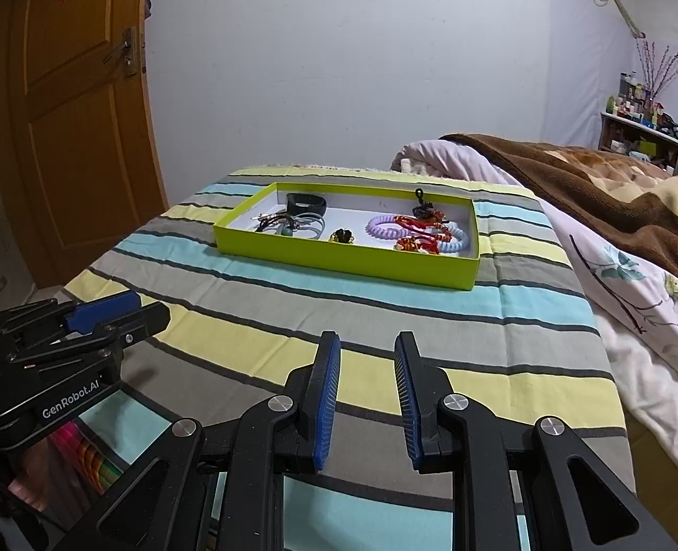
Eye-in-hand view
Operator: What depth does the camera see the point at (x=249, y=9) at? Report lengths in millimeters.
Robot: 952 millimeters
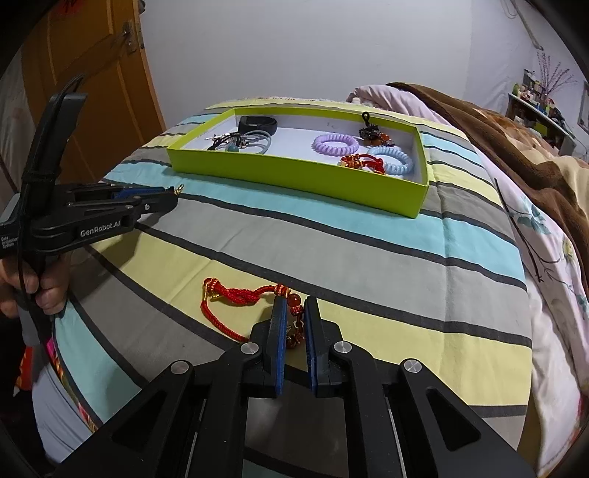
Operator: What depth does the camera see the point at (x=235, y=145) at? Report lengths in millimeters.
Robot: 249 millimeters
